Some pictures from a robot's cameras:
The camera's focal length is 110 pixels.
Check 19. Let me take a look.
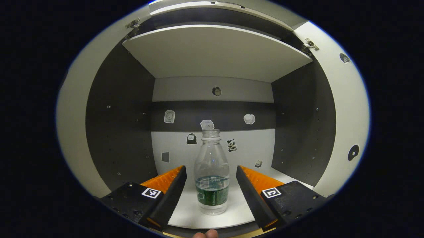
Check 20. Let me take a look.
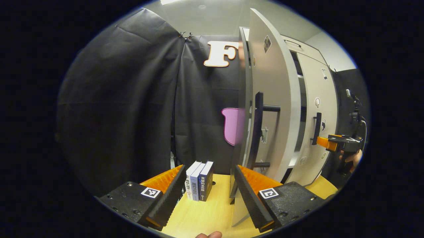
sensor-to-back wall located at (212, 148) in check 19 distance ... 17 centimeters
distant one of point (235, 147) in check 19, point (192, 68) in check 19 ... Point (235, 147) in check 19
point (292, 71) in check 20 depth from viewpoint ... 9 centimeters
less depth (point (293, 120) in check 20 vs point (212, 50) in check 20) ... Point (293, 120) in check 20
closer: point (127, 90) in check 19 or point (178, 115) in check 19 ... Point (127, 90) in check 19
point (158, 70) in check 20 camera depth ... 49 centimeters
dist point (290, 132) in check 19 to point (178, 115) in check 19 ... 40 centimeters
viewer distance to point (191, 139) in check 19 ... 35 centimeters
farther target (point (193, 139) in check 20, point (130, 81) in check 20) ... Point (193, 139) in check 20
